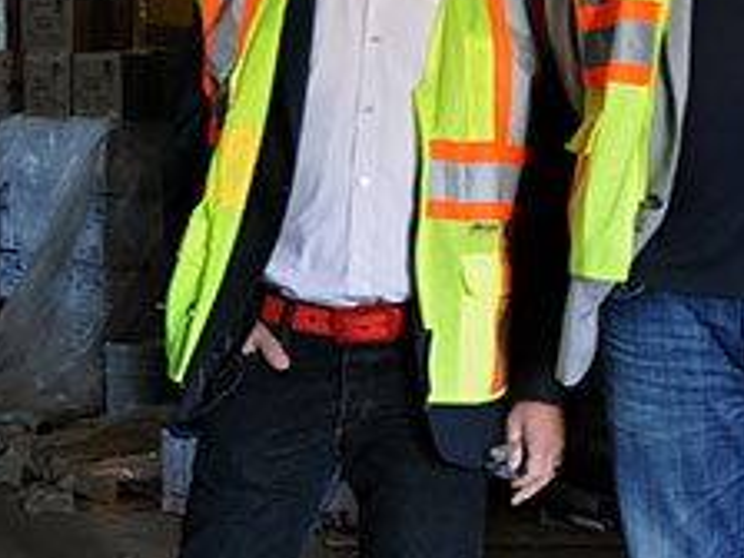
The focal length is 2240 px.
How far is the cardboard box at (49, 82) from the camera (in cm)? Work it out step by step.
Endpoints: (46, 55), (46, 118)
Actual size: about 34.3 cm
Size in pixels = 118 - 55 = 63 px
Distance from the camera = focal length * actual size / size in pixels = 2240 * 34.3 / 63 = 1219.6 cm
